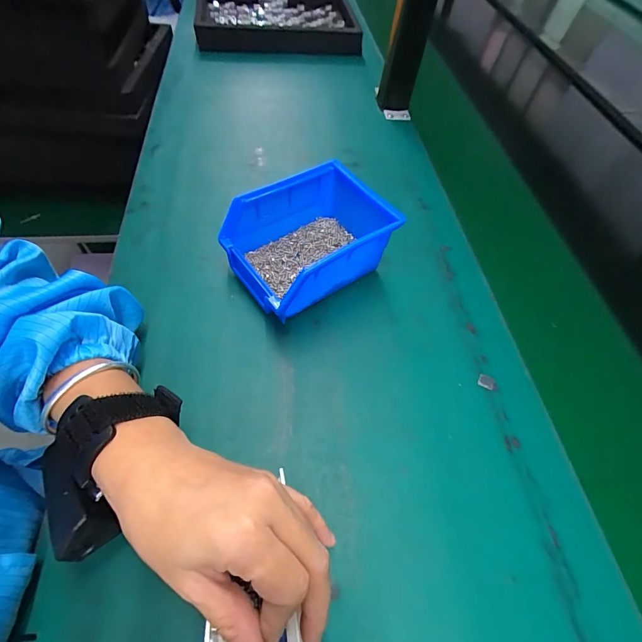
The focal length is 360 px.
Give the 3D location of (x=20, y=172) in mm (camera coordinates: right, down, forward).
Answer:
(-507, -251, 601)

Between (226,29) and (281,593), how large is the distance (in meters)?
0.78

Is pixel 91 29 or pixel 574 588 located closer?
pixel 574 588

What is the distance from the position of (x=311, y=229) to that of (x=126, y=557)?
0.32 meters

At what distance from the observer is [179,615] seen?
0.721 feet

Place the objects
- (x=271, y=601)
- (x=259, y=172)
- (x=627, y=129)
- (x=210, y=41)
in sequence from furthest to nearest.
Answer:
(x=627, y=129), (x=210, y=41), (x=259, y=172), (x=271, y=601)

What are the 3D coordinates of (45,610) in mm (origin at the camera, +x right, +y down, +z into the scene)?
(-166, 174, 214)

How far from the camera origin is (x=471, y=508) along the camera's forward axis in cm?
26.7

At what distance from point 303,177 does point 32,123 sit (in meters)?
0.51

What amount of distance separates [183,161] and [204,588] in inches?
17.50

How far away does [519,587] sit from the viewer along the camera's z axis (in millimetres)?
238

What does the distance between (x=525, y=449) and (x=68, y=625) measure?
13.20 inches

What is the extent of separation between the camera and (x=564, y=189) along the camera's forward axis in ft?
5.42

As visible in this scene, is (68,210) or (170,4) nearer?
(68,210)

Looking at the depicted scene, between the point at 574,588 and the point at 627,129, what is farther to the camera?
the point at 627,129

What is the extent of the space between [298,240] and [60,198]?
1.772 feet

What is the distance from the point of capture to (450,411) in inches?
12.17

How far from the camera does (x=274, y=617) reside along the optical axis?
0.16 m

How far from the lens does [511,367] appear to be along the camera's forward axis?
1.091ft

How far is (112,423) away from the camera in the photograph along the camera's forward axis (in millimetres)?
195

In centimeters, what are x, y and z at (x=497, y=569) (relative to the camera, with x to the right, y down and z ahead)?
(12.1, 17.0, 24.4)

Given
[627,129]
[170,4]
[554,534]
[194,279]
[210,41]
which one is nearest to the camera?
[554,534]

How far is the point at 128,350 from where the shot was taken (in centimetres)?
26.9
